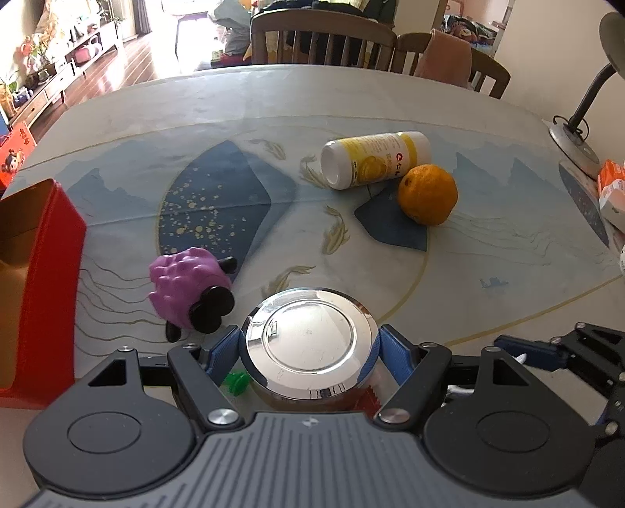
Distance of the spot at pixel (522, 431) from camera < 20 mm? No
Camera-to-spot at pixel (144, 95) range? 350 mm
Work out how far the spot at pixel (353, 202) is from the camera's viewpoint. 259 mm
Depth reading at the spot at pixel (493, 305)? 216 mm
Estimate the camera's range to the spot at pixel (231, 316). 194 mm
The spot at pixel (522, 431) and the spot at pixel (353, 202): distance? 233 mm
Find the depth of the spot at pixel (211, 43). 2015 mm
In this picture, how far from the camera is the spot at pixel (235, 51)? 1797 mm
